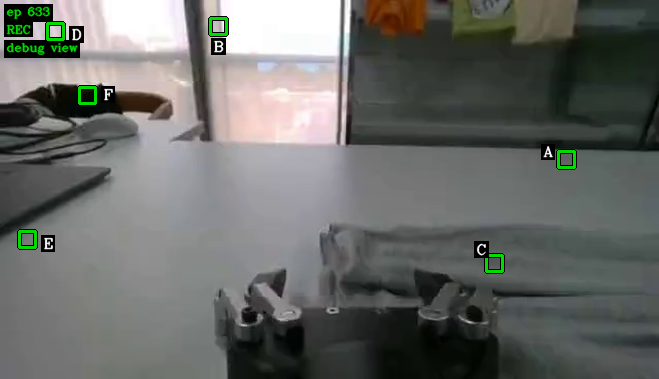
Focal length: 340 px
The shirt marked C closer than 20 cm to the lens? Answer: nope
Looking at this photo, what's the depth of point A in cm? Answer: ~57 cm
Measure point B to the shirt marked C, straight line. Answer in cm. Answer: ~169 cm
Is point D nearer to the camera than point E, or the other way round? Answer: point E
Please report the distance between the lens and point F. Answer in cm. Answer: ~144 cm
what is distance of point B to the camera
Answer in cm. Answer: ~158 cm
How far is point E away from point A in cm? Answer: ~72 cm
